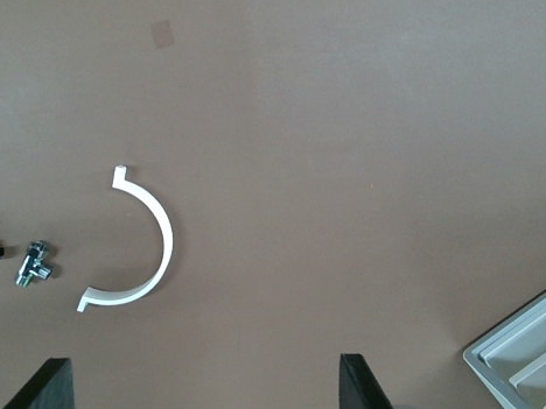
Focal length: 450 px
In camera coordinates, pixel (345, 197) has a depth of 58 centimeters.
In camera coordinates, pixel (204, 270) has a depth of 58 centimeters.
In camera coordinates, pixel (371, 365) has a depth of 62 centimeters.
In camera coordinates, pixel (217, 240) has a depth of 57 centimeters.
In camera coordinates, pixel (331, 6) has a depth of 53 centimeters.
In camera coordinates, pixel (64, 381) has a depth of 14 centimeters.
